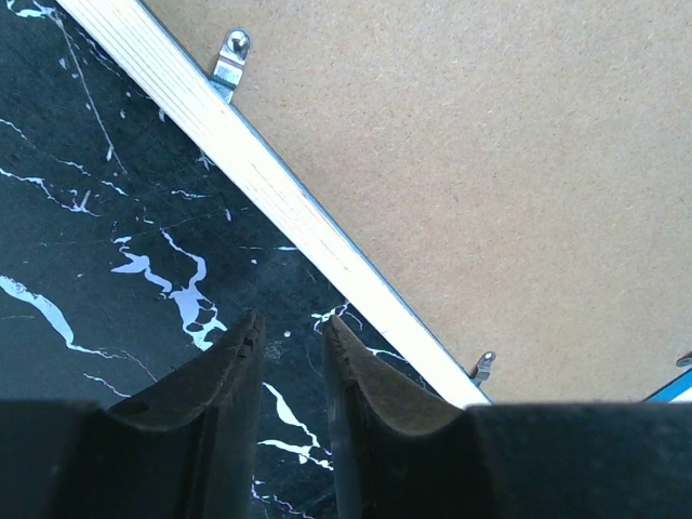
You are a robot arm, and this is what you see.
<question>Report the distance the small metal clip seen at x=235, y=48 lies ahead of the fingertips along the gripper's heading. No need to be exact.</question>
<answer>Along where the gripper points, the separation between its tips and the small metal clip seen at x=235, y=48 is 5 centimeters.</answer>
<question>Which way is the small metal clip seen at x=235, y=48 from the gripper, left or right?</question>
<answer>The small metal clip seen at x=235, y=48 is positioned to the gripper's left.</answer>
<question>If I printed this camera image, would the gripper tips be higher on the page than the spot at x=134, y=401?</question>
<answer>Yes.</answer>
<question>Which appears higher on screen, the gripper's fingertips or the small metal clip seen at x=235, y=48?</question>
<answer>The small metal clip seen at x=235, y=48 is higher in the image.</answer>
